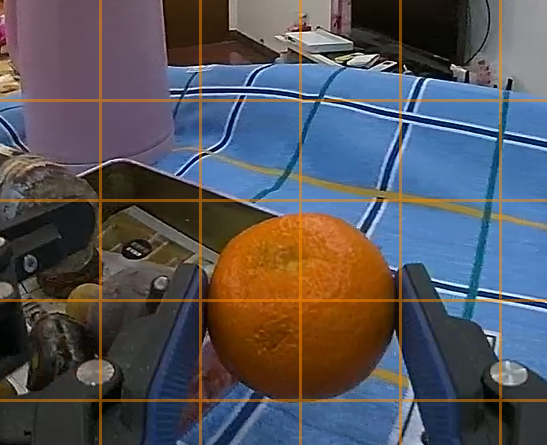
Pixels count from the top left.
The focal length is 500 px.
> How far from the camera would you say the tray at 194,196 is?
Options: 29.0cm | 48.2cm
29.0cm
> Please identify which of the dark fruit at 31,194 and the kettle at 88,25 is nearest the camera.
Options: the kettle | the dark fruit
the dark fruit
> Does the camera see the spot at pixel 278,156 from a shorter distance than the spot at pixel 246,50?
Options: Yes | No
Yes
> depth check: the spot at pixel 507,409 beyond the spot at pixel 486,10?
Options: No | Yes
No
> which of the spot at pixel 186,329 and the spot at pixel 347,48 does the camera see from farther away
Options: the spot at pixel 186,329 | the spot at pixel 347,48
the spot at pixel 347,48
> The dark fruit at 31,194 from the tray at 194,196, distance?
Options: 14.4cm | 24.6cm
14.4cm
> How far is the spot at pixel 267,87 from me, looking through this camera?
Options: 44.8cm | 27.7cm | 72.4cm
44.8cm
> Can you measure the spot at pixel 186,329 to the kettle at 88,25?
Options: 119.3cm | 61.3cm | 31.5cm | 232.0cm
31.5cm
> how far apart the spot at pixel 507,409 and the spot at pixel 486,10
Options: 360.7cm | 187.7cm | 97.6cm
187.7cm
